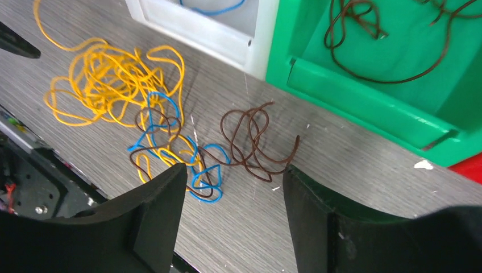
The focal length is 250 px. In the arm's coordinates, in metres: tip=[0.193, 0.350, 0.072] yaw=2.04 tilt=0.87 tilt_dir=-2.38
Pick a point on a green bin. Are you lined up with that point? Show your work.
Green bin: pixel (377, 106)
Spot straight below the gripper: (256, 157)
Gap right in the picture ≈ 0.080 m
Gap up in the picture ≈ 0.037 m
Picture right, in the arm's axes = (cos(yaw), sin(yaw)) = (cos(2.04), sin(2.04)) = (-0.452, 0.892)
Picture up, in the arm's axes = (-sin(yaw), cos(yaw)) = (-0.892, -0.452)
Move = gap right × picture right + gap up × picture up = 0.080 × (-0.452, 0.892) + 0.037 × (-0.892, -0.452) = (-0.069, 0.055) m
New position = tip + move = (0.193, 0.350) + (-0.069, 0.055) = (0.124, 0.405) m
Distance to move = √((-0.069)² + 0.055²) = 0.088 m
Lined up (within 0.02 m)? 0.088 ≥ 0.02, so no
